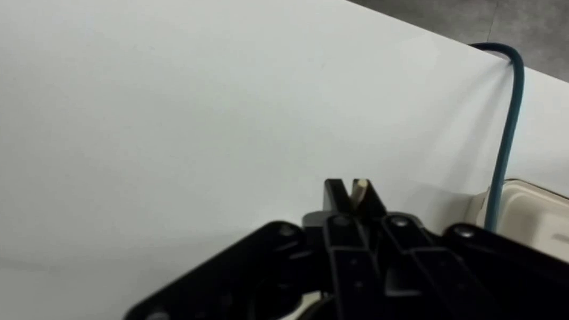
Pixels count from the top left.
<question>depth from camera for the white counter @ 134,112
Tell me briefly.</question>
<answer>It's 295 millimetres away.</answer>
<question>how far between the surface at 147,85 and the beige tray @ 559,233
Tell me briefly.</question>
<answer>~342 millimetres</answer>
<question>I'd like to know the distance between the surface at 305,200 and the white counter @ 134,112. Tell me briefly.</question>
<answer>155 millimetres</answer>
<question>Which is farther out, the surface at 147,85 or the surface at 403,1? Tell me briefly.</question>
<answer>Farther: the surface at 403,1</answer>
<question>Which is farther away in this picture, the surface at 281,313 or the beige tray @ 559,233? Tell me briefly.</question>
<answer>I think the beige tray @ 559,233.</answer>
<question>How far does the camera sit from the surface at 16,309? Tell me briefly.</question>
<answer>Roughly 286 millimetres from the viewpoint.</answer>
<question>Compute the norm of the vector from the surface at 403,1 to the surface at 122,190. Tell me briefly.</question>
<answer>My estimate is 1187 millimetres.</answer>
